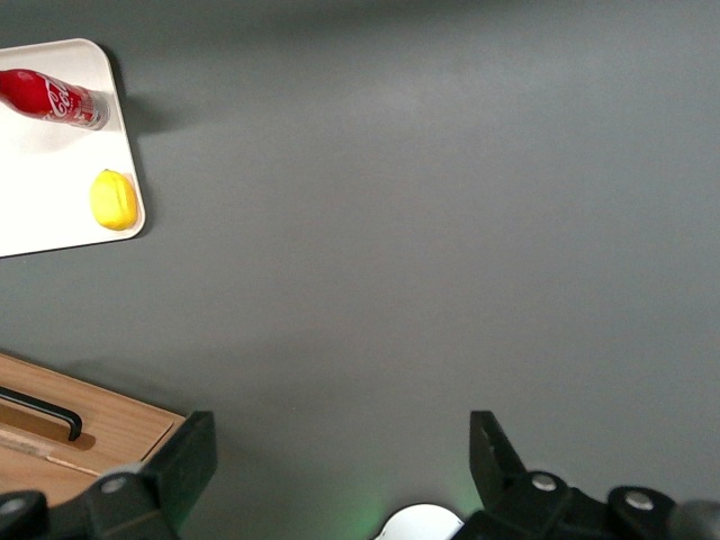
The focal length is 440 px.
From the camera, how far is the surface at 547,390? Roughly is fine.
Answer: 71 cm
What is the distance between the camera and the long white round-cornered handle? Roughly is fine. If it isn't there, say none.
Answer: none
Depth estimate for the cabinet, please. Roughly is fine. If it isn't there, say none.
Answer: 60 cm
